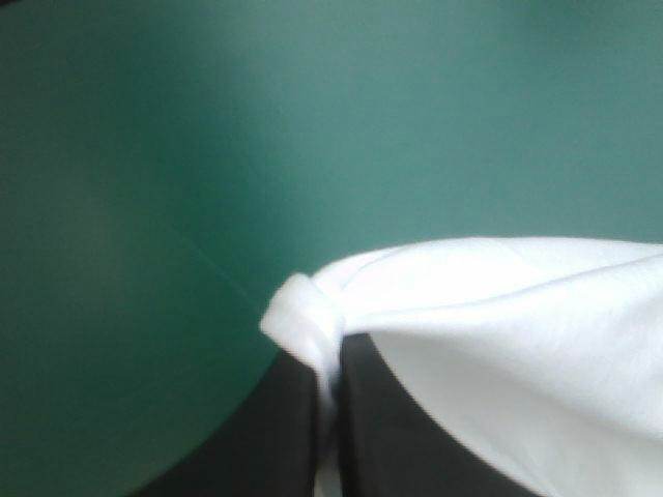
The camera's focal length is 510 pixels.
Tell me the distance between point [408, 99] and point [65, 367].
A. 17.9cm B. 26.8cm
B
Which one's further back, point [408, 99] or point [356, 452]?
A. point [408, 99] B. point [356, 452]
A
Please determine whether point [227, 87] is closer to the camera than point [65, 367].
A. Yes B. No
B
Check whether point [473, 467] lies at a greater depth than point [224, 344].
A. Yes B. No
B
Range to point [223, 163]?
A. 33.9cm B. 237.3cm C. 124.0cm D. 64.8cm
A
